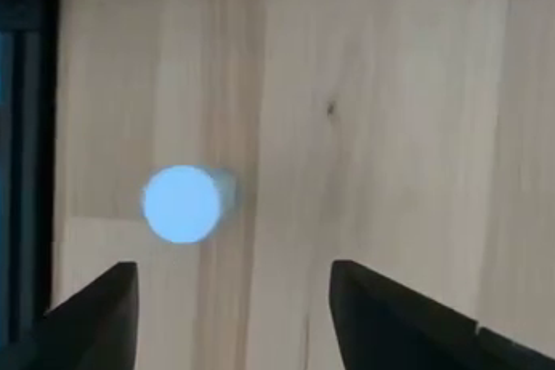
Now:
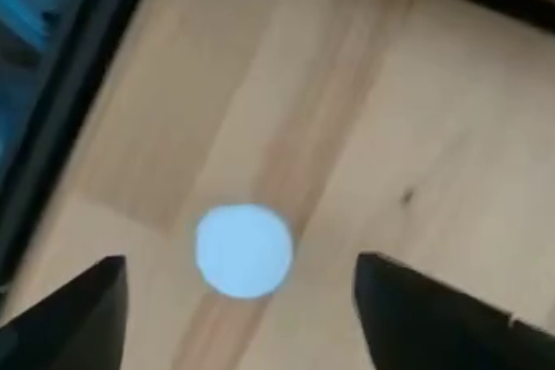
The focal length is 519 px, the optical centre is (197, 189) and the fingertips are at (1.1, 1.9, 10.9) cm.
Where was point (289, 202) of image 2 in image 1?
[236, 156]
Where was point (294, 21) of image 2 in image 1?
[181, 5]
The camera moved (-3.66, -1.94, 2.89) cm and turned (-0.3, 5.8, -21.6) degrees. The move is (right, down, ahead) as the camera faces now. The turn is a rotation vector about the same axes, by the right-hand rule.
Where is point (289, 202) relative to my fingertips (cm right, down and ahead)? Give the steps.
Same point in image 1: (236, 156)
Lens distortion: small
Without the rotation = (236, 156) rotated by (0.3, -5.8, 21.6) degrees = (195, 160)
Shift in x = 195 - 289 = -94 px
Pixels from centre = 195 - 197 = -2 px
Depth = (focal length · move right - pixels from centre · move ahead) / shift = (519 · (-3.66) - (-2) · 2.89) / (-94) = (-1899.54 - (-5.78)) / (-94) = -1893.76 / (-94) = 20.1 cm
Right of the camera = (x - centre x) · depth / focal length = (289 - 197) · 20.1 / 519 = 3.6 cm
Down from the camera = (y - centre y) · depth / focal length = (202 - 189) · 20.1 / 519 = 0.5 cm
Offset = (right, down, depth) - fingertips = (3.6, 0.5, 20.1) - (1.1, 1.9, 10.9) = (2.5, -1.4, 9.2) cm
Is that point where the fingertips would close? no
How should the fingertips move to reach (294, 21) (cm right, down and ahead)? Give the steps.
Same point in image 1: (181, 5)
Lens distortion: small
Without the rotation = (181, 5) rotated by (0.3, -5.8, 21.6) degrees = (199, -1)
Shift in x = 199 - 294 = -95 px
Pixels from centre = 199 - 197 = 2 px
Depth = (focal length · move right - pixels from centre · move ahead) / shift = (519 · (-3.66) - 2 · 2.89) / (-95) = (-1899.54 - 5.78) / (-95) = -1905.32 / (-95) = 20.1 cm
Right of the camera = (x - centre x) · depth / focal length = (294 - 197) · 20.1 / 519 = 3.8 cm
Down from the camera = (y - centre y) · depth / focal length = (21 - 189) · 20.1 / 519 = -6.5 cm
Offset = (right, down, depth) - fingertips = (3.8, -6.5, 20.1) - (1.1, 1.9, 10.9) = (2.7, -8.4, 9.2) cm
Is that point where the fingertips would close? no
